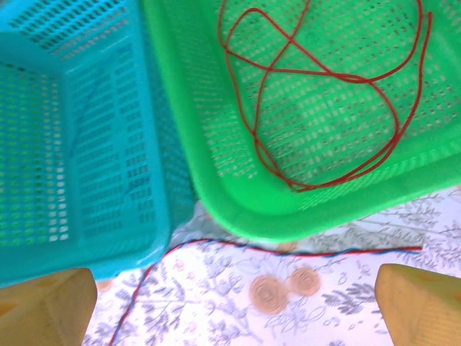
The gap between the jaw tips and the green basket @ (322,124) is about 22.5 cm.
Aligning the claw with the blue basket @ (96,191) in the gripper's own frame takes 18.7 cm left and 11.5 cm down.
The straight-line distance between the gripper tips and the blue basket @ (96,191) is 35.0 cm.
